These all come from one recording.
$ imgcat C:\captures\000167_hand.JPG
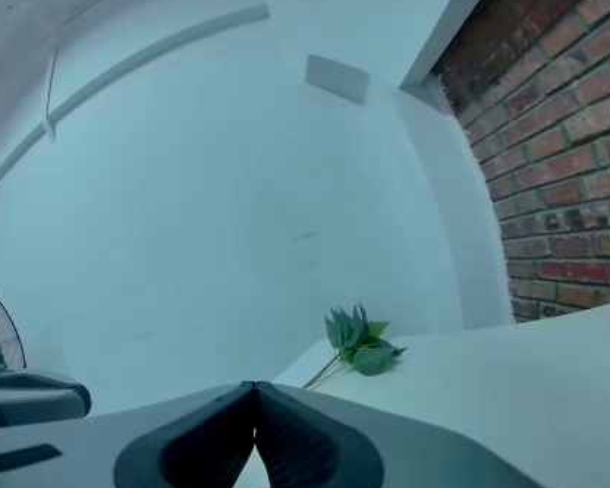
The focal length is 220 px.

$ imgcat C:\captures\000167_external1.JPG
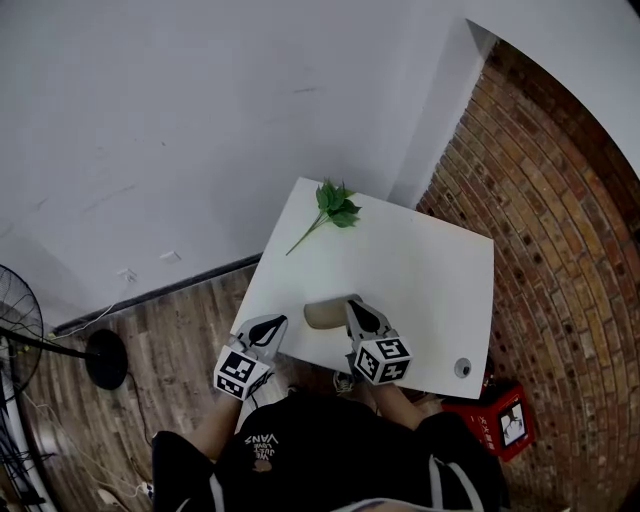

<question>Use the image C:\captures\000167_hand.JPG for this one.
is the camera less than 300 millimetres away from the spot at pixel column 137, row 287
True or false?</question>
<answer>False.</answer>
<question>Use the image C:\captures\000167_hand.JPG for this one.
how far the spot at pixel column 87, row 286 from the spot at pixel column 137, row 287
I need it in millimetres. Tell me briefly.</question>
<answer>276 millimetres or so.</answer>
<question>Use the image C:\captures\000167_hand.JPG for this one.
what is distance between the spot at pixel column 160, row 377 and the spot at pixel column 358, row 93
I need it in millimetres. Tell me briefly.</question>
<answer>Looks like 1270 millimetres.</answer>
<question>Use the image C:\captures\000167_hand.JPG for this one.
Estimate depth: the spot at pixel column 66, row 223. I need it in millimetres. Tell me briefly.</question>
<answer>Estimated at 638 millimetres.</answer>
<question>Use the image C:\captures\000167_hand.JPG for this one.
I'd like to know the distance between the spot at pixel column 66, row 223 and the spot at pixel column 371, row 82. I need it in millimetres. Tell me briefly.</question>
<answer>They're about 1335 millimetres apart.</answer>
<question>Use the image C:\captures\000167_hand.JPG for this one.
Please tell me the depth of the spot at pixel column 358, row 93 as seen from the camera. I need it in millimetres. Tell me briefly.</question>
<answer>I'd estimate 738 millimetres.</answer>
